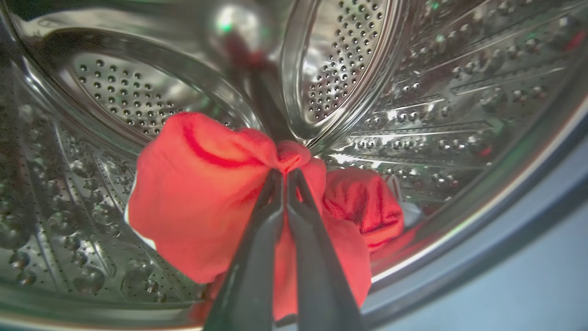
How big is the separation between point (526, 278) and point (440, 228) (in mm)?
73

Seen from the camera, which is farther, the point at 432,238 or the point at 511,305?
the point at 432,238

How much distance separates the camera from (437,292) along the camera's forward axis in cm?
18.4

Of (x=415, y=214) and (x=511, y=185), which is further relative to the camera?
(x=415, y=214)

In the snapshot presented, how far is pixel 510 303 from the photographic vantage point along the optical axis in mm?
148

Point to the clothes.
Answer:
(202, 197)

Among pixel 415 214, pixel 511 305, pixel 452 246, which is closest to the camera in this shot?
pixel 511 305

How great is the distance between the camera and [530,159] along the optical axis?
0.559 ft

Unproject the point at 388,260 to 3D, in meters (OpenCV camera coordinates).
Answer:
(0.095, 0.101, 0.224)

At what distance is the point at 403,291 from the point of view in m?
0.20

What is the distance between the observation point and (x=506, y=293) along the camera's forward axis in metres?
0.15

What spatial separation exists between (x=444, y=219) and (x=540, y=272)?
8.3 centimetres

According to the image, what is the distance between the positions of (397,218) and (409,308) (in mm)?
88

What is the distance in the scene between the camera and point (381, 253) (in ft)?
0.78

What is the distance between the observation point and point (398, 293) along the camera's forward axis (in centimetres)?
20.0

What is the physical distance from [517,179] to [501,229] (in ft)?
0.14

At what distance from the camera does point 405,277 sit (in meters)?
0.20

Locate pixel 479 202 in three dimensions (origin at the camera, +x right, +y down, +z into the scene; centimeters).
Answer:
(16.5, 3.8, 19.6)
